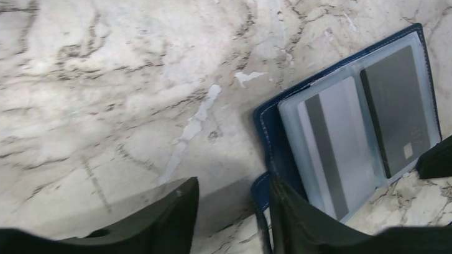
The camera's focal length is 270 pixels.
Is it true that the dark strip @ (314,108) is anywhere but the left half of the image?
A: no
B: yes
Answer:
B
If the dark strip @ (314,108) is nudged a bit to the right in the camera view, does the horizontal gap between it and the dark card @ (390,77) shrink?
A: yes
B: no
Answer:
A
